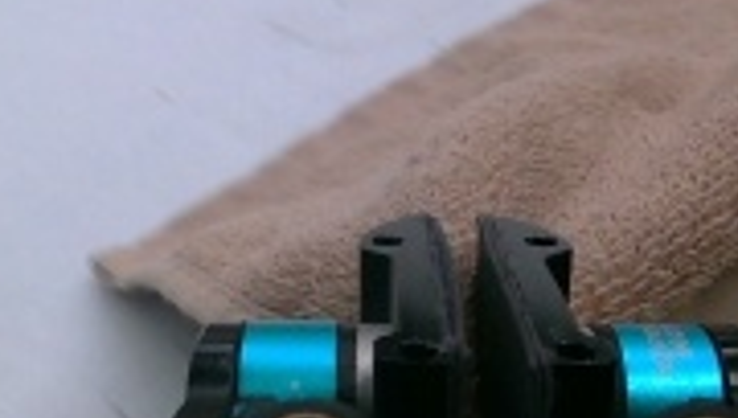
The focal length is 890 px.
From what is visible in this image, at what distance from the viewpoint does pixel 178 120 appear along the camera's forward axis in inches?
9.91

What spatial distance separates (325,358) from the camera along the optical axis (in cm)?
8.7

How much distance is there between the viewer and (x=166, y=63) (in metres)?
0.269

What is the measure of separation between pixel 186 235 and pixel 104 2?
11.5 centimetres

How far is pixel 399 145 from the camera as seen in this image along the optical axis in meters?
0.235

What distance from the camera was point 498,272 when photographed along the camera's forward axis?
3.77 inches

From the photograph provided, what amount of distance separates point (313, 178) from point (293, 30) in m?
0.066

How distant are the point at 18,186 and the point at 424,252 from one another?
0.546ft

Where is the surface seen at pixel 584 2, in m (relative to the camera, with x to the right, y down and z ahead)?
(0.063, -0.061, 0.265)

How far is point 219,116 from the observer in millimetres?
252

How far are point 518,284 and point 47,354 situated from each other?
5.58 inches

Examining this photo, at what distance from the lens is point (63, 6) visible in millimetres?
291

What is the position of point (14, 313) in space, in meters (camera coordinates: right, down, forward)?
(-0.084, 0.025, 0.209)

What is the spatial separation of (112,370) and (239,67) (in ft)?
0.347

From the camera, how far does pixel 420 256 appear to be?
4.07 inches

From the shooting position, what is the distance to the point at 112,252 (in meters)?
0.219

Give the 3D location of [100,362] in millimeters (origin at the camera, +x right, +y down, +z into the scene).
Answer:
(-60, 35, 199)

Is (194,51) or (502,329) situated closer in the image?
(502,329)

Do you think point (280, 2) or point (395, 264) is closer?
point (395, 264)

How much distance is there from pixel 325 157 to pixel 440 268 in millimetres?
139
